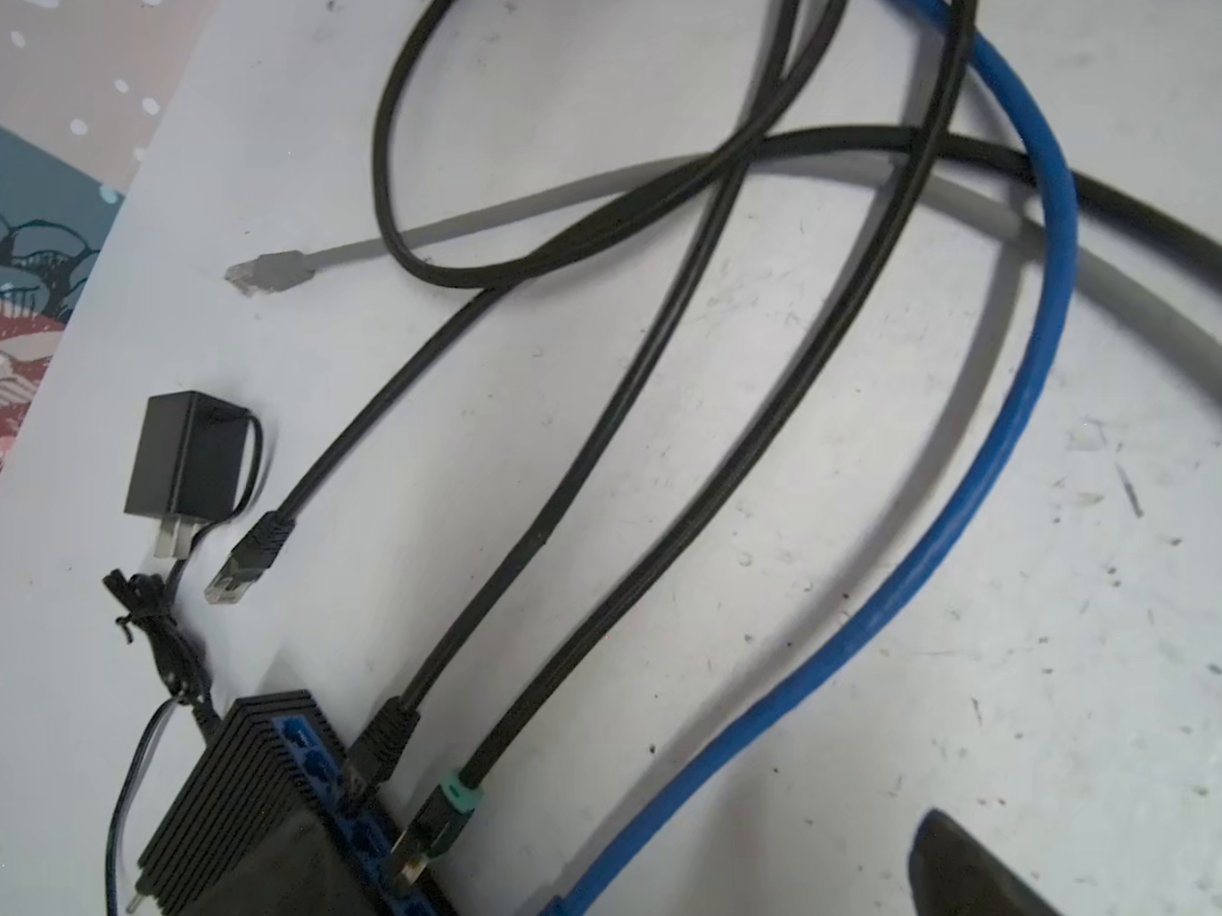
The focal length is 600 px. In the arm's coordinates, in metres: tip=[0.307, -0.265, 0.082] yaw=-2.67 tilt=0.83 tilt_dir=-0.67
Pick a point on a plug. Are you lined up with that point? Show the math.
Plug: pixel (251, 559)
Spot straight below the gripper: (717, 778)
Error right in the image ≈ -0.183 m
Error up in the image ≈ 0.066 m
Image right, in the arm's axes = (cos(yaw), sin(yaw)) = (cos(-2.67), sin(-2.67)) = (-0.891, -0.454)
Image up, in the arm's axes = (-sin(yaw), cos(yaw)) = (0.454, -0.891)
Move = error right * image right + error up * image up = -0.183 * (-0.891, -0.454) + 0.066 * (0.454, -0.891) = (0.193, 0.024) m
New position = tip + move = (0.307, -0.265) + (0.193, 0.024) = (0.500, -0.241) m
Length of the move = sqrt(0.193^2 + 0.024^2) = 0.194 m
Lined up (within 0.02 m)? 0.194 >= 0.02, so no
